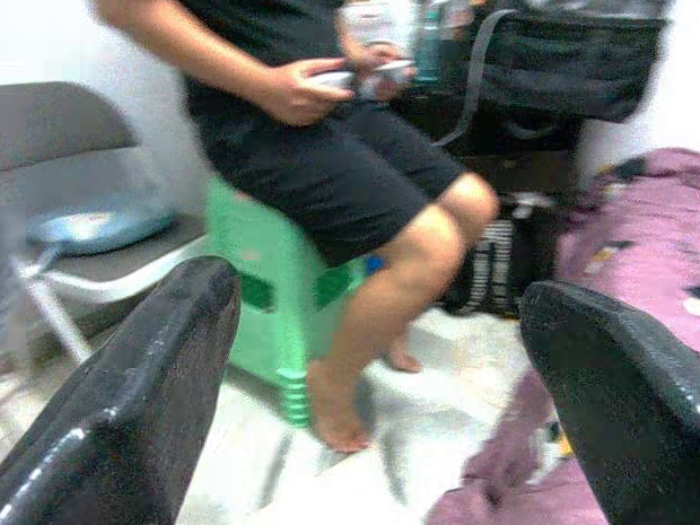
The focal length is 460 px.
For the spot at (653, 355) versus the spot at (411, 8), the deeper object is the spot at (411, 8).
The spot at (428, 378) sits 119.0 centimetres from the camera.
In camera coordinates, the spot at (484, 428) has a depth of 104.0 centimetres.
